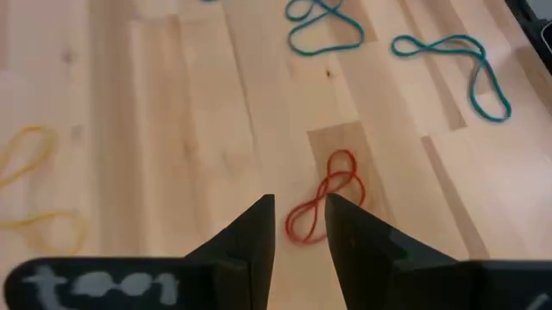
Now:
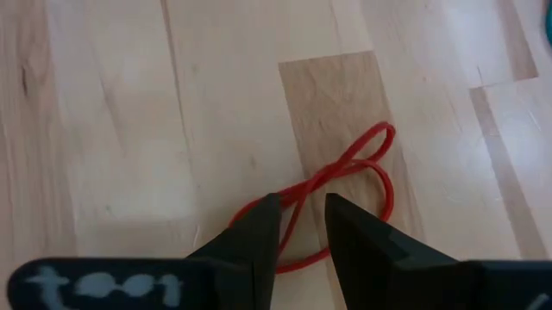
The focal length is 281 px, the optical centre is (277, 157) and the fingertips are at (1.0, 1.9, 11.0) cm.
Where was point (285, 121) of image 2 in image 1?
[312, 165]
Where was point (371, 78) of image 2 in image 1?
[360, 137]
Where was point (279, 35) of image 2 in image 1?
[306, 116]
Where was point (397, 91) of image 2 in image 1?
[376, 144]
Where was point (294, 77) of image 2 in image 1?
[316, 139]
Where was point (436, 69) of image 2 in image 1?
[399, 128]
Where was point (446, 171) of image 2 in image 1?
[408, 188]
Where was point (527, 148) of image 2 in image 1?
[462, 173]
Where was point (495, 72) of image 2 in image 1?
[437, 126]
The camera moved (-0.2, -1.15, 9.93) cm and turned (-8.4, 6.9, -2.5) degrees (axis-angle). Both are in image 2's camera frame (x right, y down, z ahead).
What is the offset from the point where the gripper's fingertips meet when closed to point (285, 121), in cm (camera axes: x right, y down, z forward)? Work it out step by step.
Match in image 1: (312, 165)
Lens distortion: small
Without the rotation = (312, 165) rotated by (8.4, -6.9, 2.5) degrees = (279, 124)
Shift in x = 279 - 285 = -6 px, too small to triangulate
Estimated depth: about 11.5 cm
Right of the camera = (x - centre x) * depth / focal length = (285 - 277) * 11.5 / 281 = 0.3 cm
Down from the camera = (y - centre y) * depth / focal length = (121 - 157) * 11.5 / 281 = -1.5 cm
Offset = (right, down, depth) - fingertips = (0.3, -1.5, 11.5) - (1.0, 1.9, 11.0) = (-0.7, -3.4, 0.5) cm
Is that point where the fingertips would close? no
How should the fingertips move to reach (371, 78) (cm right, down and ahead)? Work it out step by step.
Match in image 1: (360, 137)
Lens distortion: small
Without the rotation = (360, 137) rotated by (8.4, -6.9, 2.5) degrees = (327, 99)
Shift in x = 327 - 371 = -44 px
Pixels from centre = 327 - 277 = 50 px
Depth = (focal length * move right - pixels from centre * move ahead) / shift = (281 * (-0.2) - 50 * 9.93) / (-44) = (-56.2 - 496.5) / (-44) = -552.7 / (-44) = 12.6 cm
Right of the camera = (x - centre x) * depth / focal length = (371 - 277) * 12.6 / 281 = 4.2 cm
Down from the camera = (y - centre y) * depth / focal length = (78 - 157) * 12.6 / 281 = -3.5 cm
Offset = (right, down, depth) - fingertips = (4.2, -3.5, 12.6) - (1.0, 1.9, 11.0) = (3.2, -5.4, 1.6) cm
Is that point where the fingertips would close? no
